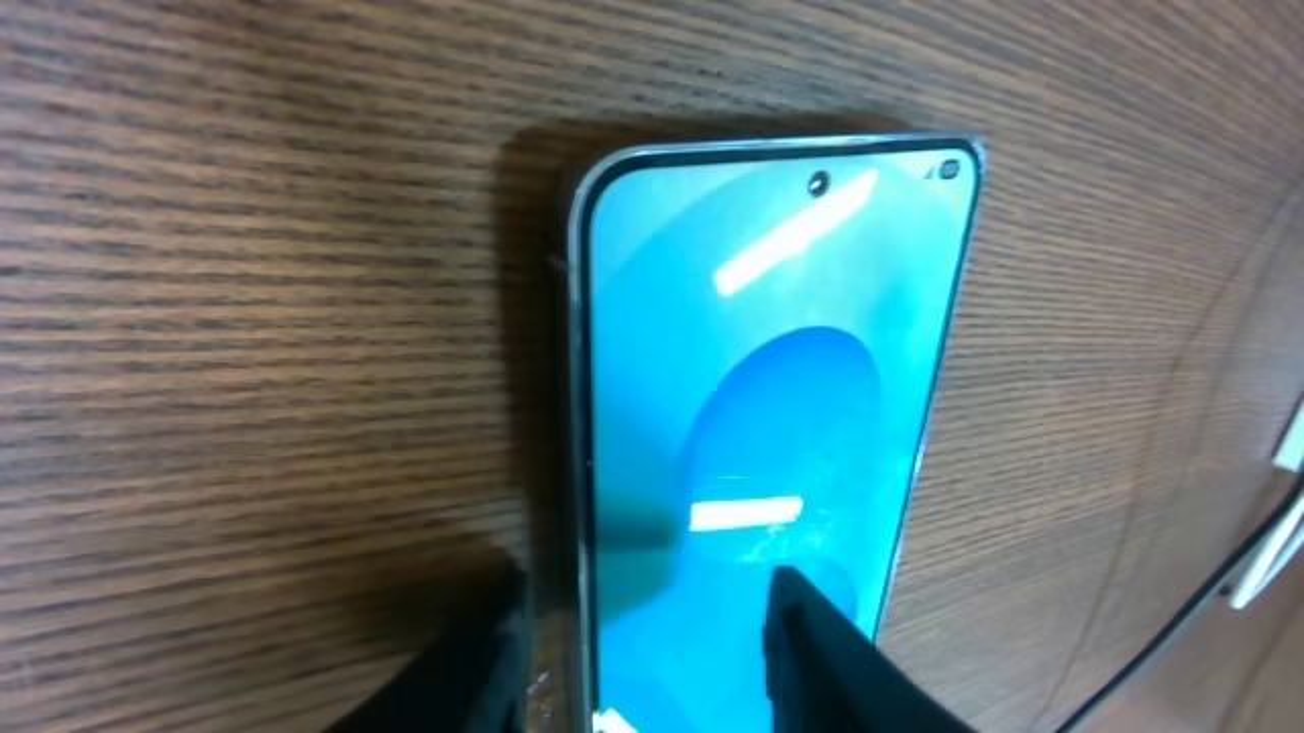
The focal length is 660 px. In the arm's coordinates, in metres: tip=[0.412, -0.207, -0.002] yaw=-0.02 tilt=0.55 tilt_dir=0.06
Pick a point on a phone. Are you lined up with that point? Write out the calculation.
Phone: at (767, 251)
Where the gripper would land: (639, 592)
Error right in the picture ≈ 0.018 m
Error up in the picture ≈ 0.049 m
Picture right, in the arm's axes = (cos(yaw), sin(yaw)) = (cos(-0.02), sin(-0.02)) = (1.000, -0.020)
Picture up, in the arm's axes = (-sin(yaw), cos(yaw)) = (0.020, 1.000)
Move = error right * picture right + error up * picture up = 0.018 * (1.000, -0.020) + 0.049 * (0.020, 1.000) = (0.019, 0.049) m
Goal = tip + move = (0.412, -0.207) + (0.019, 0.049) = (0.431, -0.158) m
Distance to move = sqrt(0.019^2 + 0.049^2) = 0.053 m
Lined up (within 0.02 m)? 0.053 >= 0.02, so no
